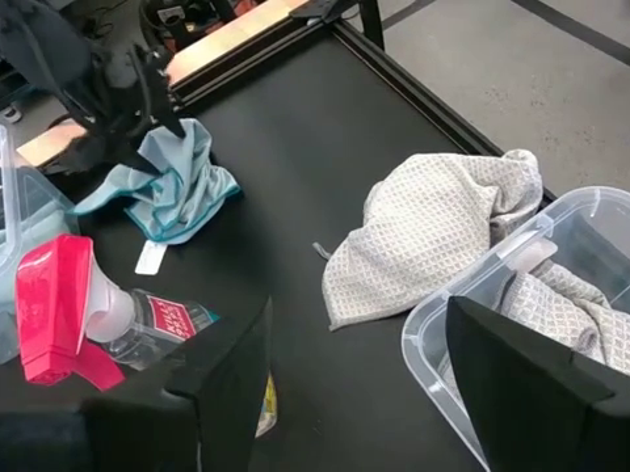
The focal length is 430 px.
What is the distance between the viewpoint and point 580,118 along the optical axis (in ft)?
4.989

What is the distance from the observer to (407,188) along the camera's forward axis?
17.65 inches

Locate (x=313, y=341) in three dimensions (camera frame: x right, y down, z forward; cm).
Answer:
(-0.2, 11.0, 44.0)

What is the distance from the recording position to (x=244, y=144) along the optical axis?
621 mm

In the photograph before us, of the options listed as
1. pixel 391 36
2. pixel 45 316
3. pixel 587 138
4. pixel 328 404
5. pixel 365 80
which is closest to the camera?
pixel 45 316

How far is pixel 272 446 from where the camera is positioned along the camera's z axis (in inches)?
15.71

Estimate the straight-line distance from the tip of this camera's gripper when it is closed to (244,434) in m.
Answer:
0.043

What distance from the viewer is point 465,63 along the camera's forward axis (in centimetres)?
180.6

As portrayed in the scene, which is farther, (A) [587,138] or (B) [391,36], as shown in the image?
(B) [391,36]

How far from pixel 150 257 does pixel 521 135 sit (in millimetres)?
1451

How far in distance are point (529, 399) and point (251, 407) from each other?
2.01 inches

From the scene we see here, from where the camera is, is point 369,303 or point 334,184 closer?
point 369,303

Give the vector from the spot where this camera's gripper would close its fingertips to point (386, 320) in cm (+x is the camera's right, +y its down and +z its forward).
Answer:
(6.0, 6.7, 32.0)

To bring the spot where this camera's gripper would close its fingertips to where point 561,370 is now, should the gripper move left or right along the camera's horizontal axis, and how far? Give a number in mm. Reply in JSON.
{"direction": "right", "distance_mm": 27}

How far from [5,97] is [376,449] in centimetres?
293.1

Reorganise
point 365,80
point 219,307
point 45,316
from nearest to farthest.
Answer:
1. point 45,316
2. point 219,307
3. point 365,80

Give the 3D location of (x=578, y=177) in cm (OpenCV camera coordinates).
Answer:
(89.0, -19.8, 140.7)

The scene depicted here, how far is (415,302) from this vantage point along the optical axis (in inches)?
16.51

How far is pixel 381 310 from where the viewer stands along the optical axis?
0.428 metres

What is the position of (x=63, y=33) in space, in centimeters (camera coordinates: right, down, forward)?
(-21.9, -17.6, 37.0)

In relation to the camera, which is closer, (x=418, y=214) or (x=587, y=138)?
(x=418, y=214)

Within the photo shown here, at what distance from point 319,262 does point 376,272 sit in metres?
0.079

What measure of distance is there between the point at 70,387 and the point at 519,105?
170.2 cm

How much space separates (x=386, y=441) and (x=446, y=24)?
6.733 ft

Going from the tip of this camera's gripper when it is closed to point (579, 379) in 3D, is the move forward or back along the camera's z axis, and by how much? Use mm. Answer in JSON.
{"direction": "back", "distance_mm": 45}

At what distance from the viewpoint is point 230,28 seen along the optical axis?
0.776 metres

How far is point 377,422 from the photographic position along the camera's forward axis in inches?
15.07
